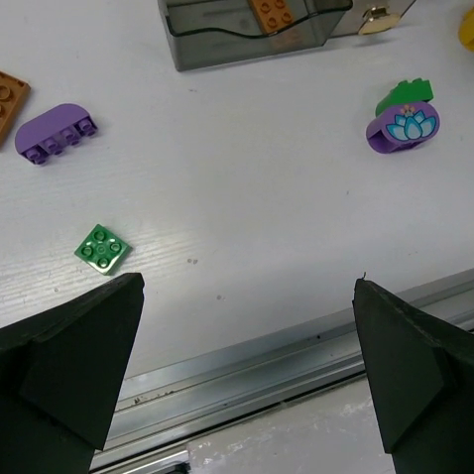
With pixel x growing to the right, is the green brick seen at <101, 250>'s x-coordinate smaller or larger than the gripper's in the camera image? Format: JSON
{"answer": "smaller"}
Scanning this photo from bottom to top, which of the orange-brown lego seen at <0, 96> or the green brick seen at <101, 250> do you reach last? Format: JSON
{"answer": "the orange-brown lego"}
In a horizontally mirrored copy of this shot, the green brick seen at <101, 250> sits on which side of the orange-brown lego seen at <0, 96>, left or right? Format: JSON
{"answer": "left"}
